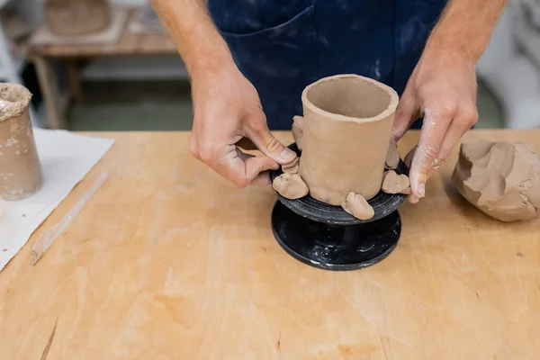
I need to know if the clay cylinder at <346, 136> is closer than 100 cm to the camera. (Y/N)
Y.
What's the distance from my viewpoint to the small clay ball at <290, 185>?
Roughly 86.4 cm.
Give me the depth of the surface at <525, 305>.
Roughly 85.1 cm.
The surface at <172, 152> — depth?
Roughly 108.1 cm.
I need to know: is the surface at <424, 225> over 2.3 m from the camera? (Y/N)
N.
